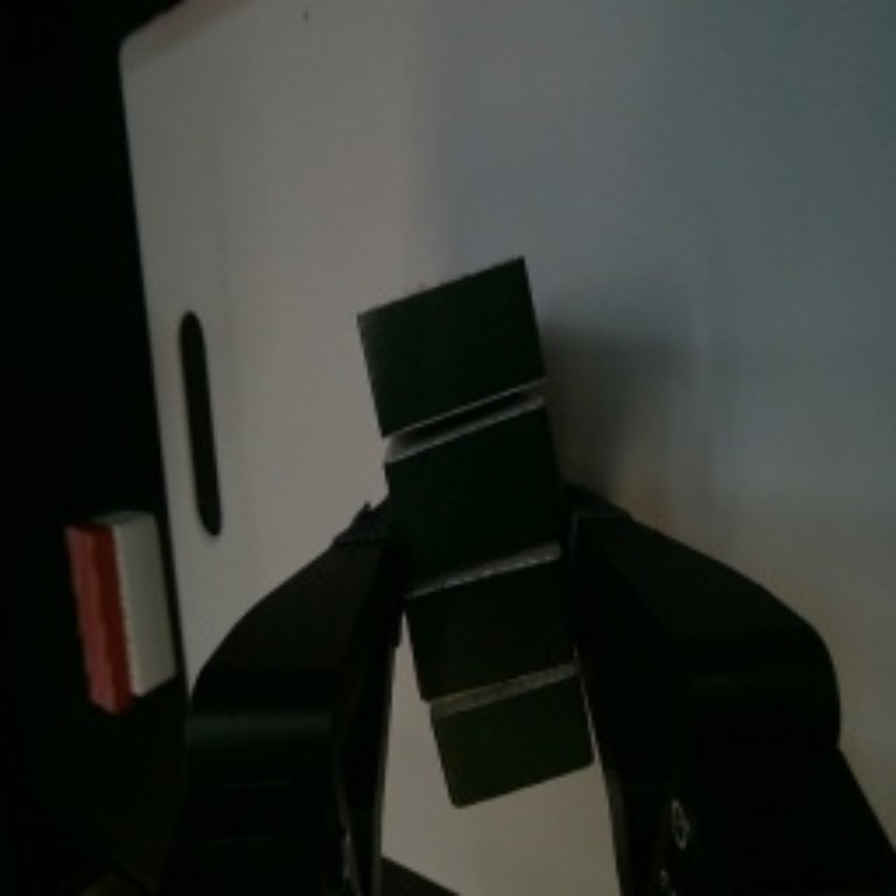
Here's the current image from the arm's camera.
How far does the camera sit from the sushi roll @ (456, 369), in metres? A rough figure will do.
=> 0.11 m
